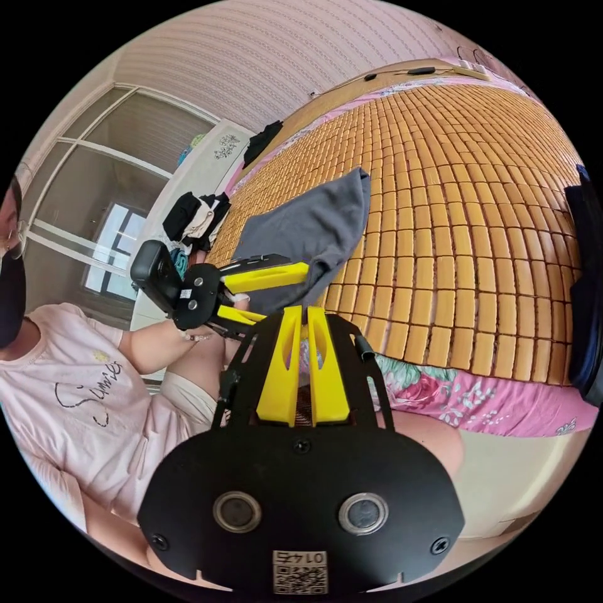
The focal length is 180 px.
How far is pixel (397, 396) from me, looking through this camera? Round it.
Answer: The camera is 17 centimetres from pixel (397, 396).
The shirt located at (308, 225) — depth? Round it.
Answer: Depth: 33 centimetres.
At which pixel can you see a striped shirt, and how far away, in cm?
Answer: This photo doesn't show any striped shirt.
